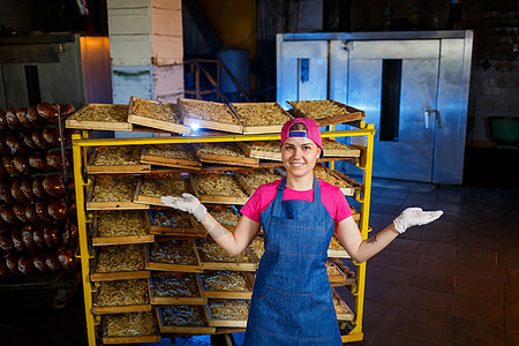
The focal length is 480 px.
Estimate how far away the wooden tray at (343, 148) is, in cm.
364.1
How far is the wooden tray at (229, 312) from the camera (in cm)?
353.5
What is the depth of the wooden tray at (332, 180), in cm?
386.9
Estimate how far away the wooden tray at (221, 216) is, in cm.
397.0
